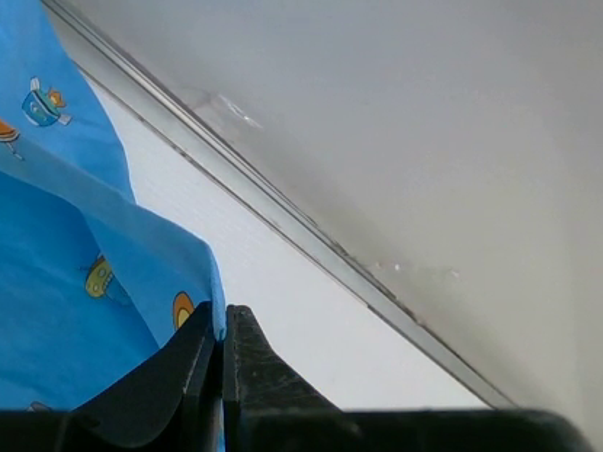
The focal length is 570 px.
<question>Which of these two is further from the camera: pixel (318, 25), pixel (310, 182)?</question>
<answer>pixel (310, 182)</answer>
<question>From this vantage point, how far off is pixel (483, 70)? Answer in cm.</question>
<answer>about 34.5 centimeters</answer>
<question>Give me the range from the camera to pixel (316, 160). Answer in cm.</question>
<answer>about 44.6 centimeters</answer>
<question>Estimate the camera's range to pixel (311, 330). Answer in cm.</question>
<answer>about 46.9 centimeters</answer>
